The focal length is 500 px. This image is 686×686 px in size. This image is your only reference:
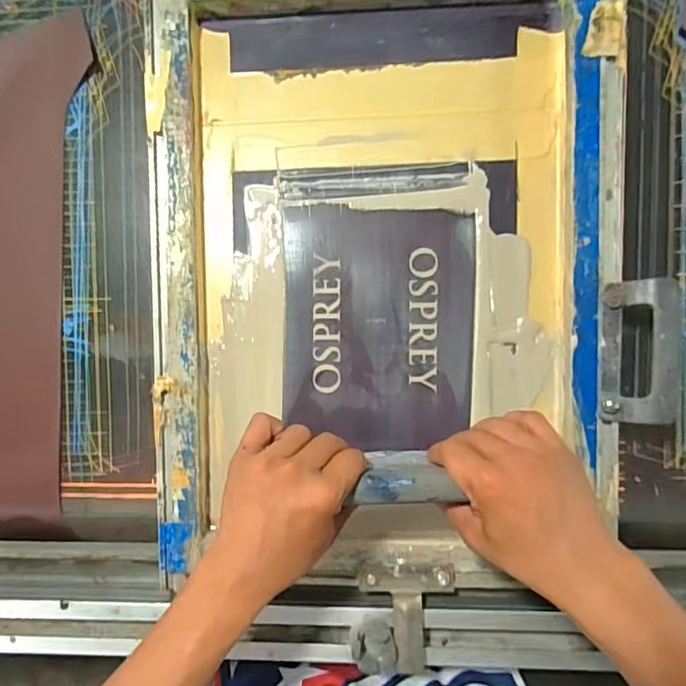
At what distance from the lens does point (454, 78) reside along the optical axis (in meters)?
0.470

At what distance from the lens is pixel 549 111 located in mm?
473

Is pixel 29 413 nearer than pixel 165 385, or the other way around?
pixel 165 385

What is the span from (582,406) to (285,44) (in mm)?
410

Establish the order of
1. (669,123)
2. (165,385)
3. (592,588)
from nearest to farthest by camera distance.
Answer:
1. (592,588)
2. (165,385)
3. (669,123)

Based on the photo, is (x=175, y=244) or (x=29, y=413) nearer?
(x=175, y=244)

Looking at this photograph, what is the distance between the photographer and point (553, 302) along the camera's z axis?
18.38 inches

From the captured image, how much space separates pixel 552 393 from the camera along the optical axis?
462 millimetres

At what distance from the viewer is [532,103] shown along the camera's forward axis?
18.63 inches

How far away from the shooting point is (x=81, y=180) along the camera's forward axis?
0.470 m

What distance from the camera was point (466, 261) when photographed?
468 mm

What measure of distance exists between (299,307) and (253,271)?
54 millimetres

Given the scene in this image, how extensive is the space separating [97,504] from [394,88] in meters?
0.473

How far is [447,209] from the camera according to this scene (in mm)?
468

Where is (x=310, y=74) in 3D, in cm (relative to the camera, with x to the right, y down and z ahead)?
(-3.2, -24.1, 47.5)

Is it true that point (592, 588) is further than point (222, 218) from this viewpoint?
No

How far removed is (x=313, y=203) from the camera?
0.466 m

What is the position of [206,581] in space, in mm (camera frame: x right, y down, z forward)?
(-88, 154, 306)

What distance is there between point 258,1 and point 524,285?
34.0 centimetres

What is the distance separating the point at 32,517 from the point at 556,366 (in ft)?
1.731

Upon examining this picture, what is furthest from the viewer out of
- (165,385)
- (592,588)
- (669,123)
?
(669,123)

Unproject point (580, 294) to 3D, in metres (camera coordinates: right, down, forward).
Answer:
(0.195, -0.038, 0.444)

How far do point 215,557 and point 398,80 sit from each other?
1.388 ft
